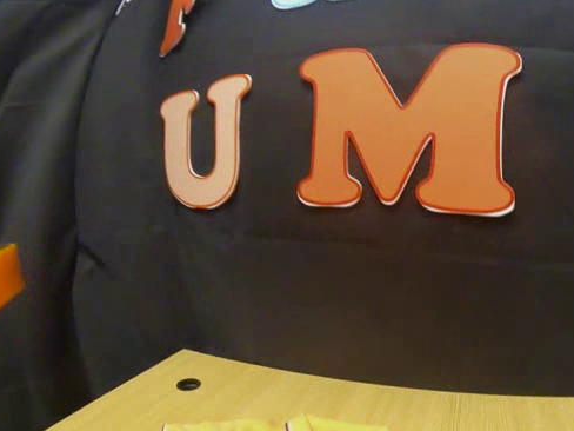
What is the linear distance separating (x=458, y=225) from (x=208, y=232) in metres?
0.493

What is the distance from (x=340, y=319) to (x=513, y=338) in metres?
0.311

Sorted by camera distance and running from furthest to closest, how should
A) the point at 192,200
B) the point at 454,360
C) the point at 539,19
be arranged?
the point at 192,200 → the point at 454,360 → the point at 539,19

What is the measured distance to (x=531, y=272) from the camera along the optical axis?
1.556 ft

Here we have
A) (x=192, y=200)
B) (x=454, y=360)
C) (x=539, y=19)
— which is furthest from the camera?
(x=192, y=200)

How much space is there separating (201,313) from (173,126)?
0.472 meters

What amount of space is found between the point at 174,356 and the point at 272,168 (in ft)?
1.799

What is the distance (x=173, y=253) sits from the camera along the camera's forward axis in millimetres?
851

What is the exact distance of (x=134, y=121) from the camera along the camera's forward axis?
897mm

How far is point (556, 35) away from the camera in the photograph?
41.2 centimetres

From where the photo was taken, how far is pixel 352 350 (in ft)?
2.149

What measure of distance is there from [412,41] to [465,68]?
0.105m

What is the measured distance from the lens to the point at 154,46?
0.871 m

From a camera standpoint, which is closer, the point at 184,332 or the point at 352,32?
the point at 352,32

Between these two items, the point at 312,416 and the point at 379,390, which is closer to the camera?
the point at 312,416

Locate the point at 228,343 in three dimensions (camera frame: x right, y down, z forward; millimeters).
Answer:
(-145, 309, 802)

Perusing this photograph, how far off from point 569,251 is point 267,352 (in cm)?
62.6

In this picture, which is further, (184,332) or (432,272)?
(184,332)

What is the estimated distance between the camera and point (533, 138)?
448mm

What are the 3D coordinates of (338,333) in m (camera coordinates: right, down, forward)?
(0.088, 0.247, 0.664)

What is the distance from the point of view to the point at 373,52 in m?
0.562

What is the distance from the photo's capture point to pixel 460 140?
0.501 meters

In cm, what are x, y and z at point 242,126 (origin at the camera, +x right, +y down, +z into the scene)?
(-9.3, -19.0, 70.4)
